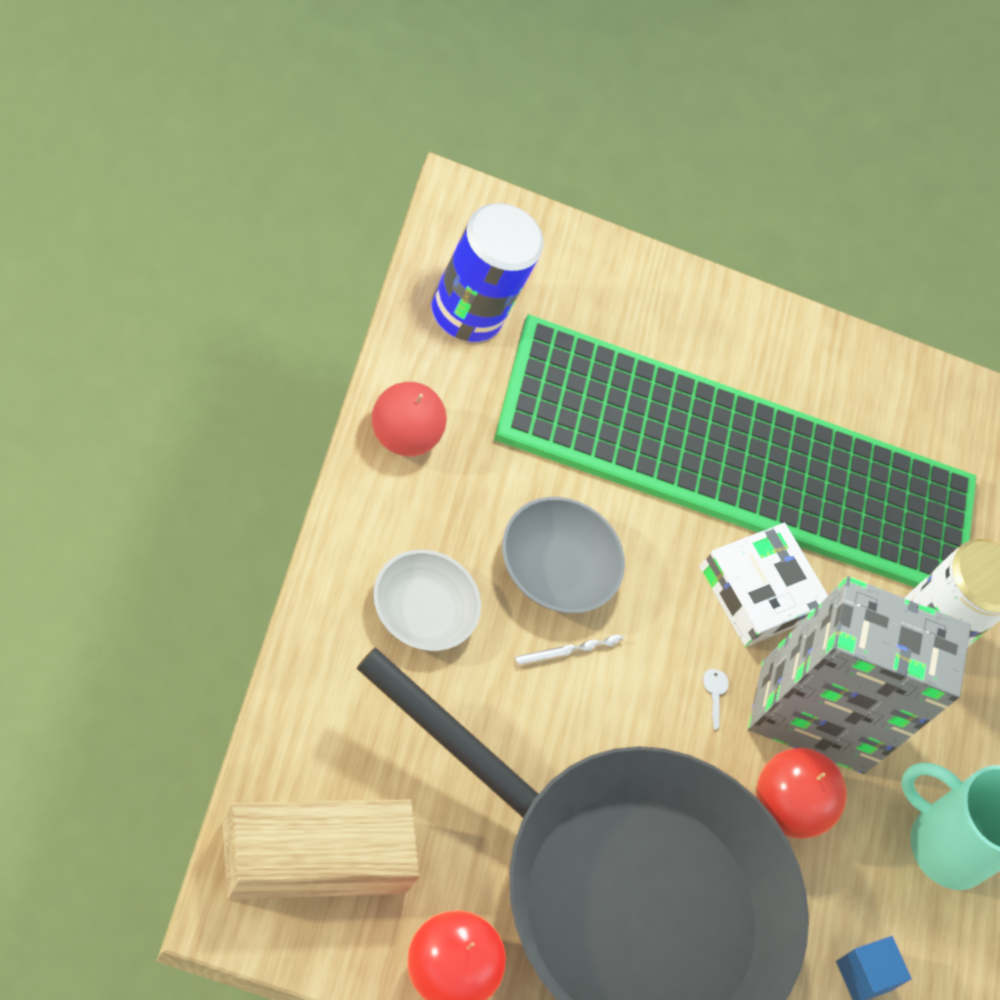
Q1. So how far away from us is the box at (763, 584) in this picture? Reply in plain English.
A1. The box at (763, 584) sits about 1.76 metres away.

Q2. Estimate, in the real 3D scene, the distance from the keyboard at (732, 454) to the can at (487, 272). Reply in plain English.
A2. My estimate is 0.28 metres.

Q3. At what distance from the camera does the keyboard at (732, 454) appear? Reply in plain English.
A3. Approximately 1.83 metres.

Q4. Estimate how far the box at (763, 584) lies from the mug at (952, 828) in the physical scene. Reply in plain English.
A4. They're about 0.25 metres apart.

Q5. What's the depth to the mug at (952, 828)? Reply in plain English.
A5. The camera is 1.66 metres from the mug at (952, 828).

